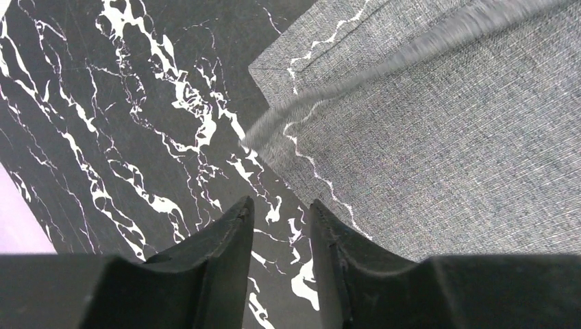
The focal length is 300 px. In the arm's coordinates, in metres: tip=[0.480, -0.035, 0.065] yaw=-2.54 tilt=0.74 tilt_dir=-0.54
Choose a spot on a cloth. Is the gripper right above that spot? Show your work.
Cloth: at (436, 157)
Spot straight below the gripper: (309, 178)
Gap right in the picture ≈ 0.074 m
Gap up in the picture ≈ 0.020 m
Picture right, in the arm's axes = (cos(yaw), sin(yaw)) = (cos(-2.54), sin(-2.54)) = (-0.824, -0.566)
Picture up, in the arm's axes = (-sin(yaw), cos(yaw)) = (0.566, -0.824)
Move = gap right × picture right + gap up × picture up = 0.074 × (-0.824, -0.566) + 0.020 × (0.566, -0.824) = (-0.050, -0.058) m
New position = tip + move = (0.480, -0.035) + (-0.050, -0.058) = (0.430, -0.093) m
Distance to move = √((-0.050)² + (-0.058)²) = 0.077 m
Lined up (within 0.02 m)? 0.077 ≥ 0.02, so no
